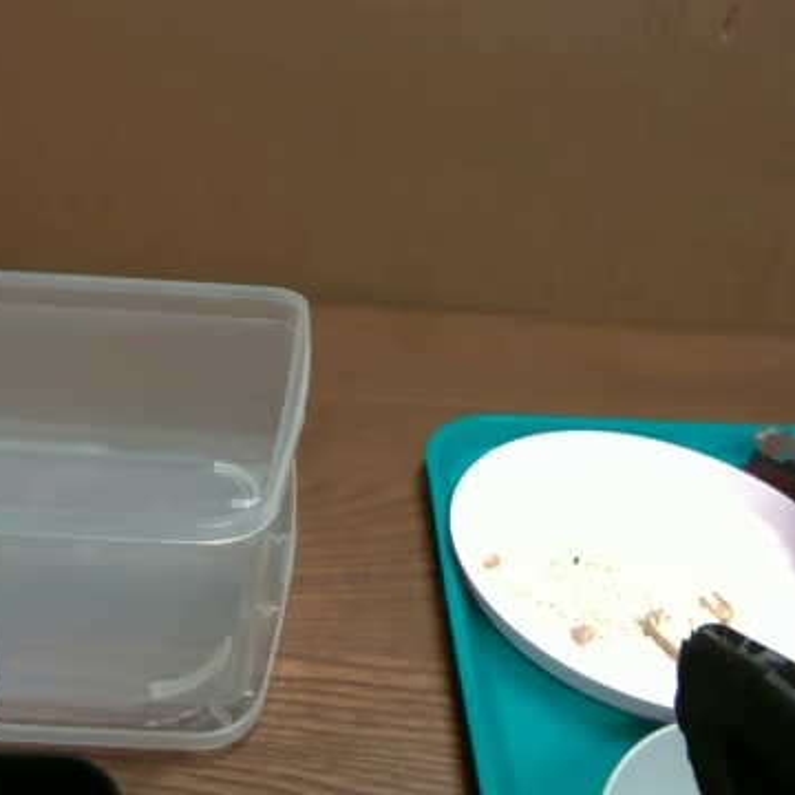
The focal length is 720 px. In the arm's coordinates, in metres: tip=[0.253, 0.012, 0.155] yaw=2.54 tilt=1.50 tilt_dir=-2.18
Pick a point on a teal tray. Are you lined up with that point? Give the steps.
Teal tray: pixel (550, 738)
Going straight down, the gripper lands: below the image
Gap right in the image ≈ 0.090 m
Gap up in the image ≈ 0.103 m
Image right, in the arm's axes = (cos(yaw), sin(yaw)) = (cos(2.54), sin(2.54)) = (-0.824, 0.566)
Image up, in the arm's axes = (-sin(yaw), cos(yaw)) = (-0.566, -0.824)
Move = gap right × image right + gap up × image up = 0.090 × (-0.824, 0.566) + 0.103 × (-0.566, -0.824) = (-0.132, -0.034) m
Target = tip + move = (0.253, 0.012) + (-0.132, -0.034) = (0.121, -0.022) m
Length of the move = √((-0.132)² + (-0.034)²) = 0.136 m
Lined up (within 0.02 m)? 0.136 ≥ 0.02, so no
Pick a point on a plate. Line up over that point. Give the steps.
Plate: pixel (610, 526)
Going straight down, the gripper lands: below the image
Gap right in the image ≈ 0.148 m
Gap up in the image ≈ 0.221 m
Image right, in the arm's axes = (cos(yaw), sin(yaw)) = (cos(2.54), sin(2.54)) = (-0.824, 0.566)
Image up, in the arm's axes = (-sin(yaw), cos(yaw)) = (-0.566, -0.824)
Move = gap right × image right + gap up × image up = 0.148 × (-0.824, 0.566) + 0.221 × (-0.566, -0.824) = (-0.247, -0.098) m
Target = tip + move = (0.253, 0.012) + (-0.247, -0.098) = (0.006, -0.086) m
Length of the move = √((-0.247)² + (-0.098)²) = 0.266 m
Lined up before moving (within 0.02 m)? 0.266 ≥ 0.02, so no
